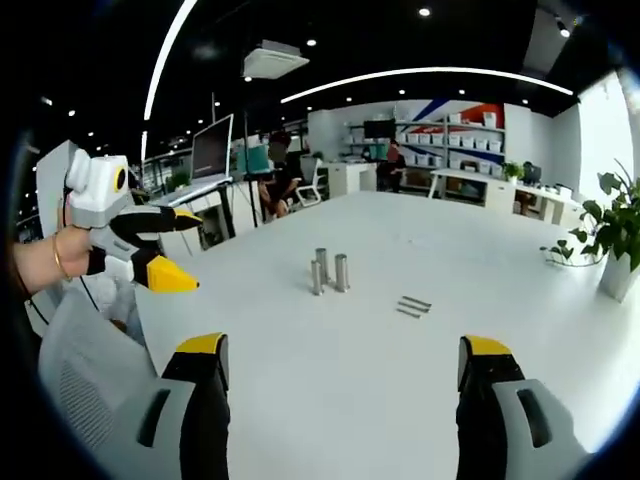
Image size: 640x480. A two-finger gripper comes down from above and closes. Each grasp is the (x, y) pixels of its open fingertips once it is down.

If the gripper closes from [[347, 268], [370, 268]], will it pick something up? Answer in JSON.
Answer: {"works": false, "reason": "finger_hits_object"}

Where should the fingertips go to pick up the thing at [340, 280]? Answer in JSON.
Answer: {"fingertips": [[329, 273], [353, 272]]}

